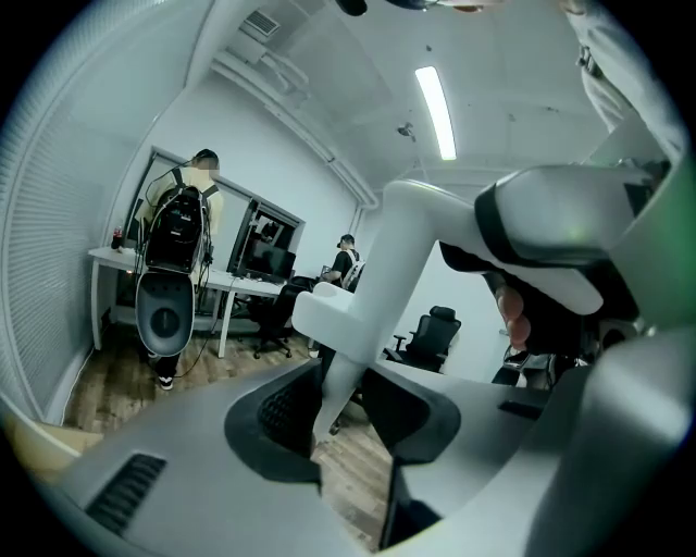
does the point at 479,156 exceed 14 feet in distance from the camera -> No.
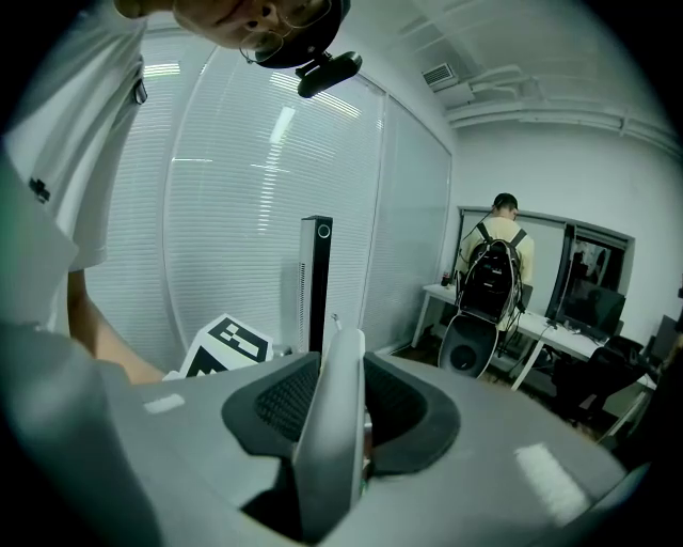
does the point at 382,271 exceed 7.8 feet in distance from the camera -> No.
